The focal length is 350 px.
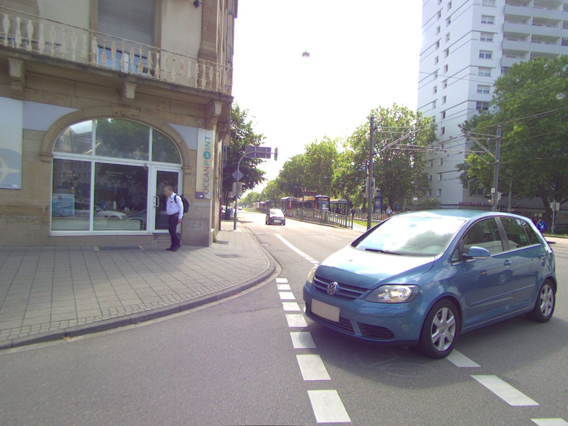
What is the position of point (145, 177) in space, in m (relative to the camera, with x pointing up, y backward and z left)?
(1.06, -10.69, 4.31)

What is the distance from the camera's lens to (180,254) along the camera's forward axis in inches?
367

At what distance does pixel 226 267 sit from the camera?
8.09 m

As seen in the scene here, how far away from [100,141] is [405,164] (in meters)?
66.1

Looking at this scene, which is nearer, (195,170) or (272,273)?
(272,273)

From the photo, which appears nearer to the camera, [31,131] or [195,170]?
[31,131]

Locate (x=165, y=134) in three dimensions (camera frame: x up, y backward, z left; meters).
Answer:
(2.40, -11.01, 3.78)

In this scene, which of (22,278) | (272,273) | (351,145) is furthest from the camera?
(351,145)

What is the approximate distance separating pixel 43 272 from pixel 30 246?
301 cm

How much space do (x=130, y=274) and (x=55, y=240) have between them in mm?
4036

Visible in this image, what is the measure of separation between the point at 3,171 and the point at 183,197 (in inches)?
177

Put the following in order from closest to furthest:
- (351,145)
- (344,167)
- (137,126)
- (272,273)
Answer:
(272,273) < (137,126) < (344,167) < (351,145)

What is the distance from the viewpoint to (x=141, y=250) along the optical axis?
944cm

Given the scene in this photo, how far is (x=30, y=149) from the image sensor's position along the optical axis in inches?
350

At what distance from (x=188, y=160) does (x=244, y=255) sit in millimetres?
3576

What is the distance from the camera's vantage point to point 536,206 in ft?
198

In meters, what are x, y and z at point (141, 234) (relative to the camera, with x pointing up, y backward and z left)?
(-0.63, -10.49, 4.36)

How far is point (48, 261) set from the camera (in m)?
7.23

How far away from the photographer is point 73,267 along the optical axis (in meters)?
6.95

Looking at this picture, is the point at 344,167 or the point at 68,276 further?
the point at 344,167

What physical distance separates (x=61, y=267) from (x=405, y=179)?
2813 inches

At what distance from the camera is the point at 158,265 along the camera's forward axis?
25.5ft

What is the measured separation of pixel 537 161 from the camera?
4282 cm
